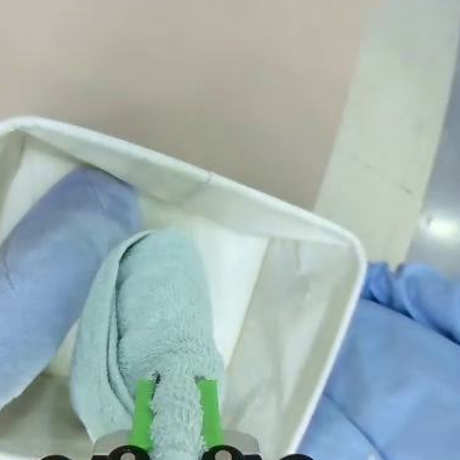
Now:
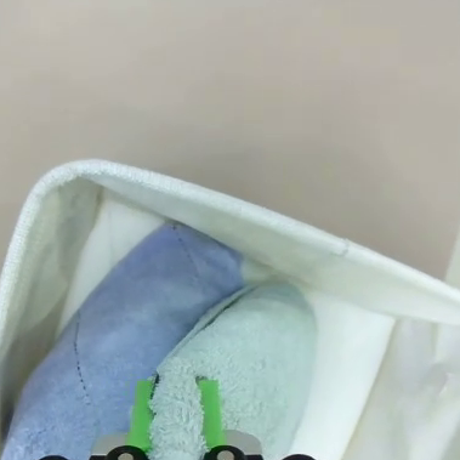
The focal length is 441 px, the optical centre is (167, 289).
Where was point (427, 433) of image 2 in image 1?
[297, 332]
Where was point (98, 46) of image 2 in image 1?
[23, 20]
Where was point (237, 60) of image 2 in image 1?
[138, 32]
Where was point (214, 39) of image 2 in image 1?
[120, 14]
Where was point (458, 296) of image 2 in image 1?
[304, 215]
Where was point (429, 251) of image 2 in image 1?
[298, 188]
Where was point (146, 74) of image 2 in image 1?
[62, 44]
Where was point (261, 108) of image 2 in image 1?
[156, 72]
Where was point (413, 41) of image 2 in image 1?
[294, 16]
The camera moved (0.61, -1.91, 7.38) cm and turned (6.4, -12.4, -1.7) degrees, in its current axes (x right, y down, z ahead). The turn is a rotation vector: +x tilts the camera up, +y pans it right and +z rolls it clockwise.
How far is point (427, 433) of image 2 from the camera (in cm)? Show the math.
Same point in image 1: (297, 332)
Lens distortion: too large to triangulate
Depth: about 25.7 cm
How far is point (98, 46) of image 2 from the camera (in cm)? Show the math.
Same point in image 1: (23, 20)
Lens distortion: too large to triangulate
Depth: about 29.3 cm
